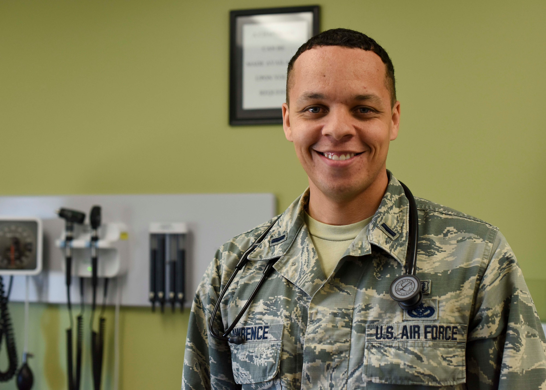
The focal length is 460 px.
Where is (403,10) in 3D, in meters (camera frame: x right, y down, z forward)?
(0.42, -0.59, 1.47)

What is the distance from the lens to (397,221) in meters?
0.89

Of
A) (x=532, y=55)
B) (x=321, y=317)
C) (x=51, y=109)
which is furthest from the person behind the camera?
(x=51, y=109)

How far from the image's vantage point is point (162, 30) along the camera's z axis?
1.61 metres

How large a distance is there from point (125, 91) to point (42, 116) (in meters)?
0.33

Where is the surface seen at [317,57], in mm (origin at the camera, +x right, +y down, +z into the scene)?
(85, -260, 868)

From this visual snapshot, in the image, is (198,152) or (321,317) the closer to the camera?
(321,317)

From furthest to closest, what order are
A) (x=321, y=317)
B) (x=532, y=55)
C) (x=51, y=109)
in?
1. (x=51, y=109)
2. (x=532, y=55)
3. (x=321, y=317)

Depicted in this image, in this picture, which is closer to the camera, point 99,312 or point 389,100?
point 389,100

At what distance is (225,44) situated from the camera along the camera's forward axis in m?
1.57

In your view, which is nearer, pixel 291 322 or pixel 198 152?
pixel 291 322

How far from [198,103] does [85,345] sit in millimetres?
918

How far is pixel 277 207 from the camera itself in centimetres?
153

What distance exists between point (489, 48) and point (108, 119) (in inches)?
50.6

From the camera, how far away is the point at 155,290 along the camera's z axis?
1.53m

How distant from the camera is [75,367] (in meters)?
1.57

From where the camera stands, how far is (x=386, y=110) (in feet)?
2.84

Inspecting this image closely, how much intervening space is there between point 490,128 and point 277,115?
26.4 inches

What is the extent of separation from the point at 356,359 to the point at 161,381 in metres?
0.97

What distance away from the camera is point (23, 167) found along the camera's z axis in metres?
1.68

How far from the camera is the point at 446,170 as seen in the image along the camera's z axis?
1.45 meters

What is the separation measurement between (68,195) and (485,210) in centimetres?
139

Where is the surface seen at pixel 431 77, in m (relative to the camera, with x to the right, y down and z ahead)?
(0.50, -0.37, 1.46)
